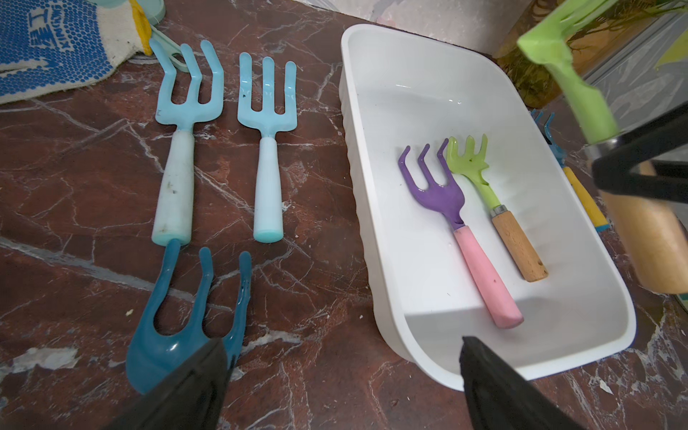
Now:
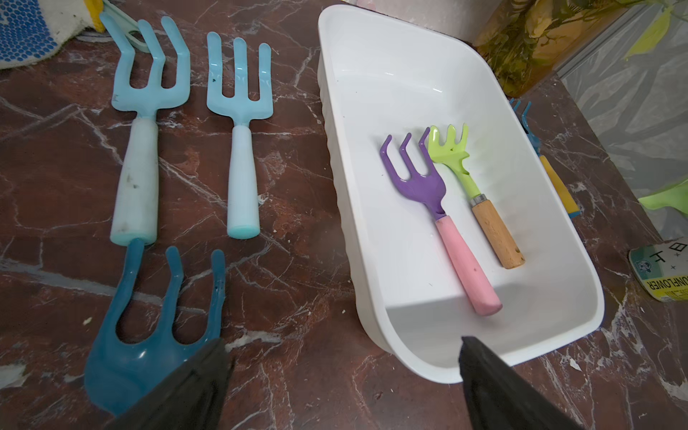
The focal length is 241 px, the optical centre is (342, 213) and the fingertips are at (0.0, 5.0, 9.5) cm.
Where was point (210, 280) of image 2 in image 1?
[237, 280]
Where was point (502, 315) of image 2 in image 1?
[524, 329]
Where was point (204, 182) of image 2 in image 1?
[233, 189]
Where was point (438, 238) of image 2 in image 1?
[456, 248]
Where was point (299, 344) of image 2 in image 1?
[318, 346]
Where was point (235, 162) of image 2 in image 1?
[261, 170]
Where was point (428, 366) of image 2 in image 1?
[445, 373]
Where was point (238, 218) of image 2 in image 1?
[263, 222]
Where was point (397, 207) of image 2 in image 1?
[415, 216]
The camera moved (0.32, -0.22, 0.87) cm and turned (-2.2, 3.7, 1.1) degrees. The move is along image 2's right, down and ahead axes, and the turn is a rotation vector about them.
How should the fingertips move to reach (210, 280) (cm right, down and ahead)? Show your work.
In image 1: (237, 280)
Lens distortion: small
With the camera's turn undone = (237, 280) rotated by (2.2, -3.7, -1.1) degrees = (220, 274)
Disparity in x = 220 − 210 = 10 px
Pixels from centre = 220 − 342 = -122 px
Depth = (focal length × move right − pixels from centre × move ahead) ÷ disparity = (241 × 0.32 − (-122) × 0.87) ÷ 10 = (77.12 − (-106.14)) ÷ 10 = 183.26 ÷ 10 = 18.3 cm
Right of the camera ≈ -10.1 cm
Down from the camera ≈ 4.7 cm
Offset = (right, down, depth) − fingertips = (-10.1, 4.7, 18.3) − (0.0, 5.0, 9.5) = (-10.1, -0.3, 8.8) cm
Between the fingers? no
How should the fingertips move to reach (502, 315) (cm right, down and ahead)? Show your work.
In image 1: (524, 329)
Lens distortion: small
With the camera's turn undone = (524, 329) rotated by (2.2, -3.7, -1.1) degrees = (500, 310)
Disparity in y = 310 − 315 = -5 px, too small to triangulate
Estimated depth ≈ 25.5 cm
Right of the camera ≈ 17.0 cm
Down from the camera ≈ 10.1 cm
Offset = (right, down, depth) − fingertips = (17.0, 10.1, 25.5) − (0.0, 5.0, 9.5) = (17.0, 5.1, 16.0) cm
Between the fingers? no
